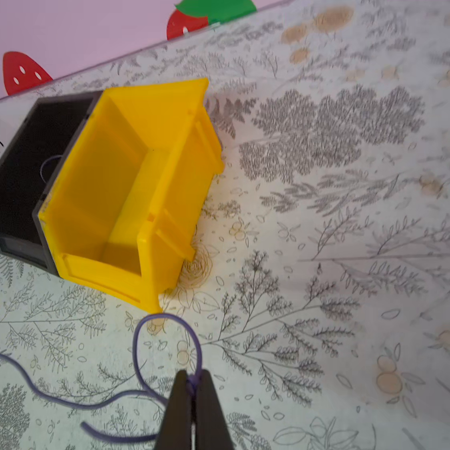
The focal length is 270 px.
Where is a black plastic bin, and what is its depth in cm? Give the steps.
Position in the image: (10, 197)
Endpoints: (11, 256), (50, 97)
Size in pixels = sqrt((50 - 11)^2 + (256 - 97)^2) = 164 px
Physical size: about 18.1 cm
Depth = focal length * physical size / size in pixels = 270 * 18.1 / 164 = 29.8 cm
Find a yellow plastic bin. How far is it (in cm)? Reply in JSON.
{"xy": [120, 210], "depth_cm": 30.8}
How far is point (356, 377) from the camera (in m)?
0.170
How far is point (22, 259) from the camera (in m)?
0.296
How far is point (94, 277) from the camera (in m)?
0.243
